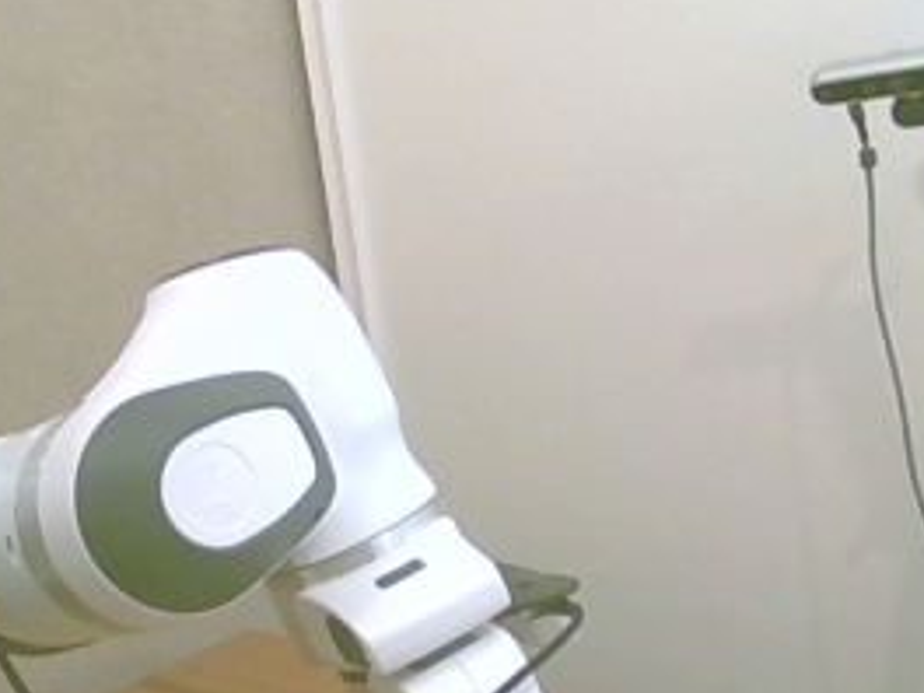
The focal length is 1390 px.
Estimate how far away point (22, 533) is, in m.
0.527
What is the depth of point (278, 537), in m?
0.527
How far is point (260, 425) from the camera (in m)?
0.528
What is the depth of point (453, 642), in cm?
54.5
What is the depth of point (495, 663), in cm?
54.4
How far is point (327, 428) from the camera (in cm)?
56.8
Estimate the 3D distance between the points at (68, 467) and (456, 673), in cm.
16.7
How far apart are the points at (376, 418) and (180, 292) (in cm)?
9.5
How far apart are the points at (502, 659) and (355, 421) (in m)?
0.116
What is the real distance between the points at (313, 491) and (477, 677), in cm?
9.7
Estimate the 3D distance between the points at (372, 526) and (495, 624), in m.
0.067
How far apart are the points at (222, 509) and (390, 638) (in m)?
0.083
